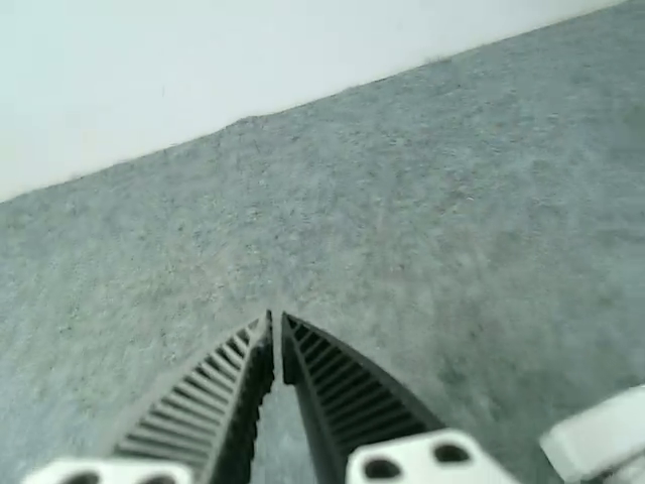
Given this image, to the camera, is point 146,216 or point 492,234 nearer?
point 492,234

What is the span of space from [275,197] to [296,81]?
0.424ft

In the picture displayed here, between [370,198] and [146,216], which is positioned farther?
[146,216]

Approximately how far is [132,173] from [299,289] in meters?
0.248

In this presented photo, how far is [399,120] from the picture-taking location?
0.389 m

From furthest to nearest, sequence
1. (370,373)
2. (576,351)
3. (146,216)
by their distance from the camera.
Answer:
1. (146,216)
2. (576,351)
3. (370,373)

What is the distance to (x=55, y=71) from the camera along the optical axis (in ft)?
1.323

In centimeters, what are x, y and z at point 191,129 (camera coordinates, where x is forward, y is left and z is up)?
(45.8, 12.9, 11.3)

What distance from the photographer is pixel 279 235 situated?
34.6 centimetres

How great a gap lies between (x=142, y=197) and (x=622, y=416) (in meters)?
0.393

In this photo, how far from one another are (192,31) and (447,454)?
0.402 meters

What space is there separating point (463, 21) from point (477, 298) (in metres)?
0.267

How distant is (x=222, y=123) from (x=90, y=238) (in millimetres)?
165

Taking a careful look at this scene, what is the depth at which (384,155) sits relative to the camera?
36.7cm

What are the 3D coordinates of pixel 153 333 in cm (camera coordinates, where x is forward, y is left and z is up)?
(32.2, 11.8, -6.4)

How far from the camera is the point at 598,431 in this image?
182mm

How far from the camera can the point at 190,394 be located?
9.3 centimetres

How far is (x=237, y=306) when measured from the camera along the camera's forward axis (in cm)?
31.5

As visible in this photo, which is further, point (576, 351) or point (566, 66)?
point (566, 66)

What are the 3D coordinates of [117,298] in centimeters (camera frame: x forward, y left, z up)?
(35.3, 15.7, -4.4)

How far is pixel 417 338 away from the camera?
0.264 meters

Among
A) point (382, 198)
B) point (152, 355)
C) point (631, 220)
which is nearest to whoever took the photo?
point (631, 220)

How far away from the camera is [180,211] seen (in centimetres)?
39.7
